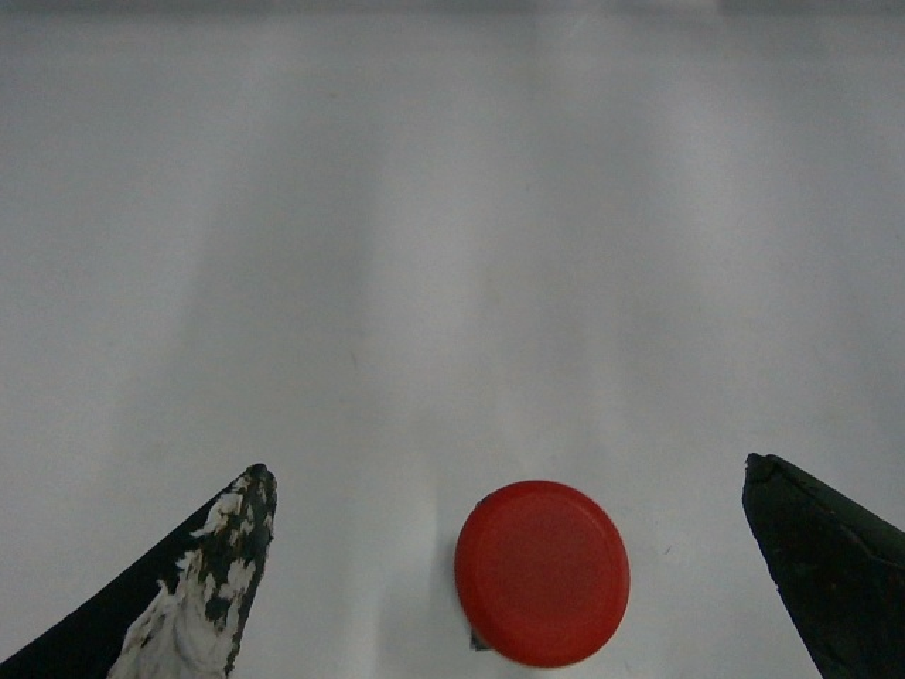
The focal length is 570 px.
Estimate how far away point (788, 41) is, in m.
0.334
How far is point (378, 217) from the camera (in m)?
0.268
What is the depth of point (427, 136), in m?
0.293
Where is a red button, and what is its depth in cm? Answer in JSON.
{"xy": [542, 572], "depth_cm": 12.7}
